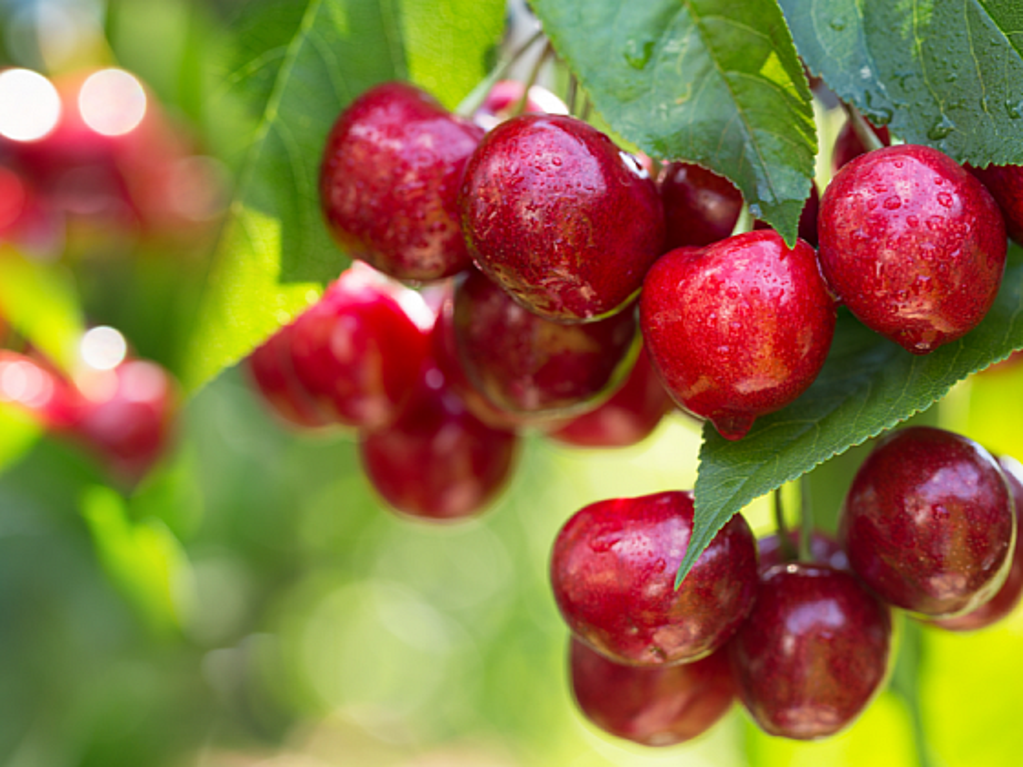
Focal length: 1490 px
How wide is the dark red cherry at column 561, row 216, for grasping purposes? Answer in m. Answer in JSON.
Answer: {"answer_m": 0.025}
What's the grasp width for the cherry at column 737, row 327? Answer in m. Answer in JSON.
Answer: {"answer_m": 0.023}
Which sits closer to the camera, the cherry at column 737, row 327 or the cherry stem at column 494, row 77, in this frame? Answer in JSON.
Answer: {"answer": "cherry"}
